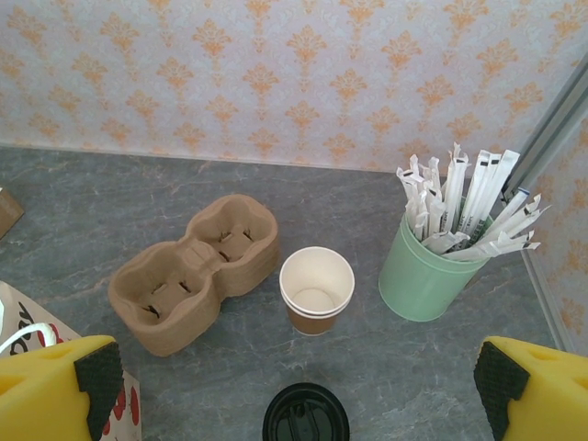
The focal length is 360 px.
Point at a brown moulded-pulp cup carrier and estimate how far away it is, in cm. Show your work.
Pixel: (197, 276)
Opposite edges: (129, 326), (271, 213)
Apparent span = sqrt((271 - 129)**2 + (326 - 213)**2) = 181 px
Physical span ~ 21.1 cm
Depth = focal length * physical span / apparent span = 360 * 21.1 / 181 = 42.0 cm
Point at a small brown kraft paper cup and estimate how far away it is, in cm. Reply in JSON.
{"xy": [317, 294], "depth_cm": 50.2}
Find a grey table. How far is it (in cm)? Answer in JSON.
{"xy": [83, 193], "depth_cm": 63.1}
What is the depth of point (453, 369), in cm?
46.3
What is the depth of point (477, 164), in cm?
39.9
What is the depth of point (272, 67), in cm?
57.0
